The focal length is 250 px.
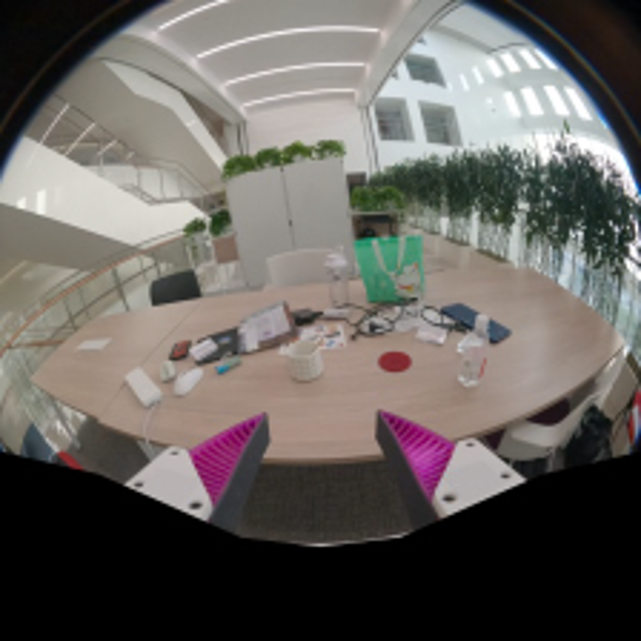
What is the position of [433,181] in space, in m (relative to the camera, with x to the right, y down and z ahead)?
(1.835, -2.259, 3.356)

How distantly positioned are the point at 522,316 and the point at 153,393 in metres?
1.277

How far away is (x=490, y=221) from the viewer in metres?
2.565

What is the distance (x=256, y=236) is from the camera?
3057 millimetres

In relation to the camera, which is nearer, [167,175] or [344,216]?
[344,216]

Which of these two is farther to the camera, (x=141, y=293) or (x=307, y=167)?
(x=141, y=293)

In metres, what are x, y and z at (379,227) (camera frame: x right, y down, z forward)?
(0.914, -1.463, 3.745)

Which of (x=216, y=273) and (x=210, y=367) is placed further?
(x=216, y=273)

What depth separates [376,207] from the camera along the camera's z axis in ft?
9.456

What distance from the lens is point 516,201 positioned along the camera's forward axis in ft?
6.421

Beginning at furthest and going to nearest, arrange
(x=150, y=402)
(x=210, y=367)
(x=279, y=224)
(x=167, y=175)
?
(x=167, y=175), (x=279, y=224), (x=210, y=367), (x=150, y=402)

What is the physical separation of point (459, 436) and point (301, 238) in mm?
3018

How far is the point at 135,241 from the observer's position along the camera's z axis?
10.999ft

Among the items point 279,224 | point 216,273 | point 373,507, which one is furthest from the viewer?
point 216,273

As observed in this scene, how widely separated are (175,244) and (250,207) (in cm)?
252.4

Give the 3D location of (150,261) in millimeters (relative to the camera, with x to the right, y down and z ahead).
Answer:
(-3343, -1113, 3924)

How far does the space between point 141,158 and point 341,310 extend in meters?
5.637

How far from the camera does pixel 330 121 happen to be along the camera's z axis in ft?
19.156

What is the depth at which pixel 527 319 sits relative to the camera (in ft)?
2.287

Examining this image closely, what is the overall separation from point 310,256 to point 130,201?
4.287m

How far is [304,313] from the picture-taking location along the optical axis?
3.013 ft

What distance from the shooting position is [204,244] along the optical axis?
328.9cm

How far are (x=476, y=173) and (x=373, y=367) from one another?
3325mm
